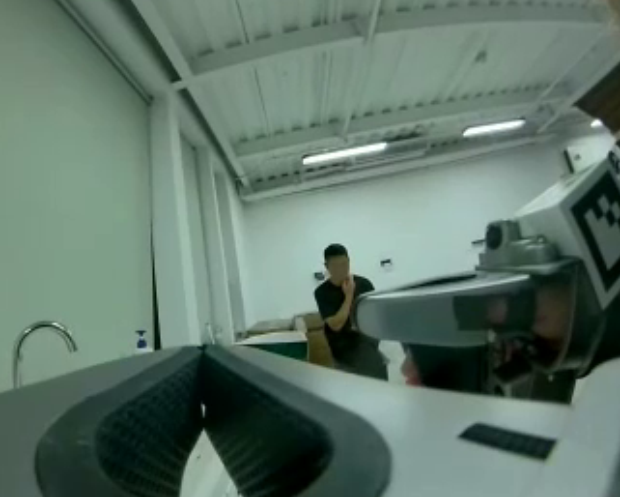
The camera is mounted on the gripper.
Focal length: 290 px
Operator: depth from camera for point x=84, y=304
Roughly is fine. Don't use digits.
Robot: Ninety-one centimetres.
Operator: Checking: how far is point x=62, y=364 from my camera right now? Roughly is fine. Don't use digits.
Robot: Seventy-five centimetres.
Operator: What's the distance from my viewpoint to point x=369, y=240? Roughly is fine. Don't use digits.
Robot: Four hundred thirty-four centimetres.
Operator: Of the two, point x=242, y=321 and point x=197, y=95, which is closest to the camera?
Robot: Point x=197, y=95.
Operator: Compute the norm of the vector from point x=242, y=321 to point x=62, y=364. Roughly is fine. Don't use digits.
Robot: Two hundred forty-five centimetres.
Operator: How much distance lies between point x=176, y=211 and point x=197, y=95, point to point? Roughly is fine. Don't use digits.
Robot: One hundred seven centimetres.
Operator: Would you say point x=176, y=211 is behind point x=387, y=223, depth-wise, from the camera's view?
Robot: No.
Operator: What's the length of the vector from point x=387, y=223 to point x=84, y=304? Roughly is fine. Don't use digits.
Robot: Four hundred three centimetres.
